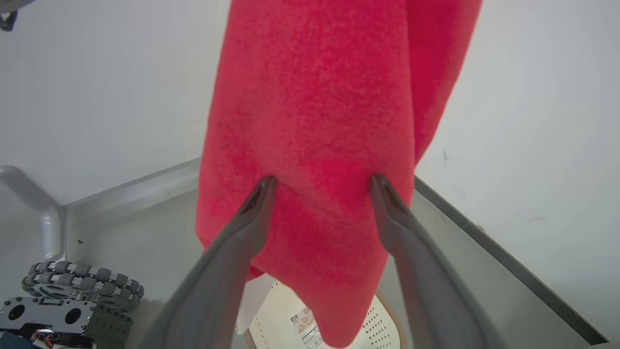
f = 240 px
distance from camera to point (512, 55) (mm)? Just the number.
456
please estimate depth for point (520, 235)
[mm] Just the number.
545
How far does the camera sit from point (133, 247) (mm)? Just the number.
619
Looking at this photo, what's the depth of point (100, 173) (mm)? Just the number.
649
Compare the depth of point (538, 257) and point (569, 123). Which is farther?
point (538, 257)
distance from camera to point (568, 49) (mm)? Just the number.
437
